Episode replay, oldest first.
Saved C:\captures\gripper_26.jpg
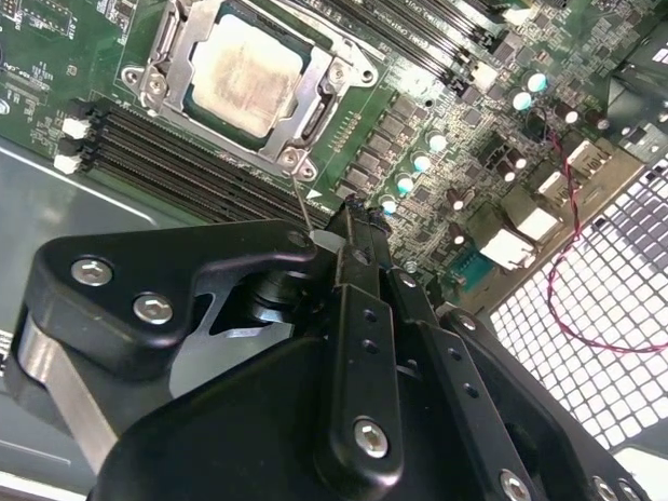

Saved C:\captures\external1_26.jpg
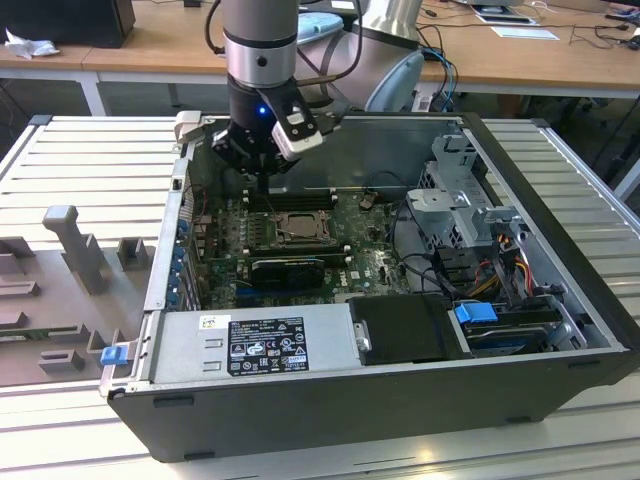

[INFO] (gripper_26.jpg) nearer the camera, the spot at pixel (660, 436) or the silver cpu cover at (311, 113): the spot at pixel (660, 436)
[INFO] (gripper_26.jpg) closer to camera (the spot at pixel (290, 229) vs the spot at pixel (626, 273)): the spot at pixel (290, 229)
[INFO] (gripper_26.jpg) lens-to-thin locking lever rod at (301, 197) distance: 226 mm
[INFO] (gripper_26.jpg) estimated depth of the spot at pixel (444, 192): 228 mm
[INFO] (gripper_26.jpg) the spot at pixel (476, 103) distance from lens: 201 mm
